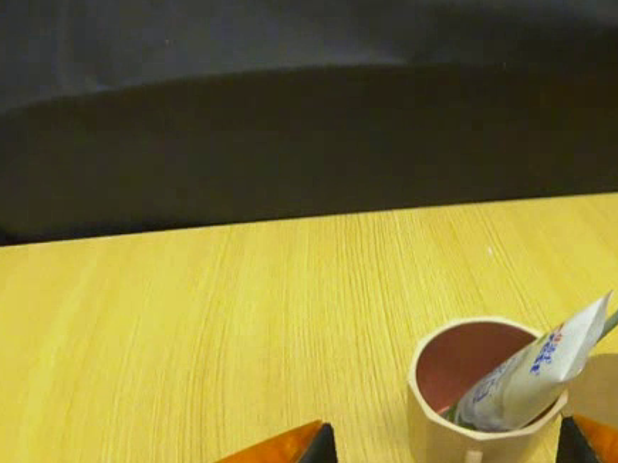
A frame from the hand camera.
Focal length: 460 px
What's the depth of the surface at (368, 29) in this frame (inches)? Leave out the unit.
13.2
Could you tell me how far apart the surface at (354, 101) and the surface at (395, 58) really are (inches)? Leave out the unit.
2.1
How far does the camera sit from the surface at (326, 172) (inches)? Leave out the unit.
16.5
